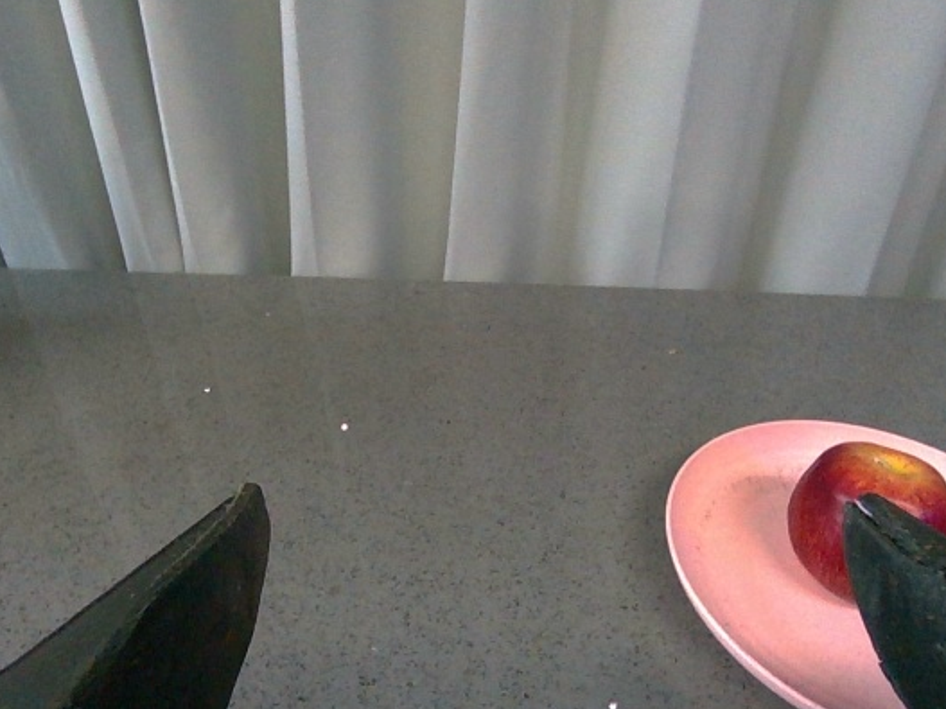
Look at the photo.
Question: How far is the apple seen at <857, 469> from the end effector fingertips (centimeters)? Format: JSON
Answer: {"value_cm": 31.7}

